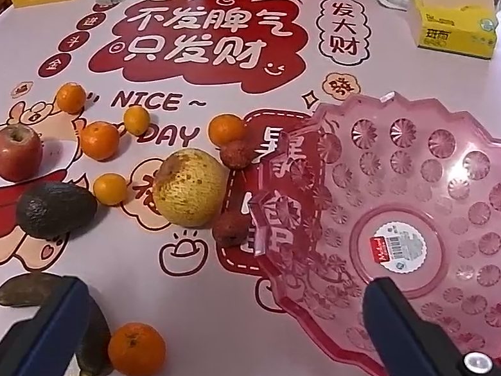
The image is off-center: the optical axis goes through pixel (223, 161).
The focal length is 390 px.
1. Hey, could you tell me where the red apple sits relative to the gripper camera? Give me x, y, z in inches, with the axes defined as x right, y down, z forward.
-9.0, -0.9, 15.2
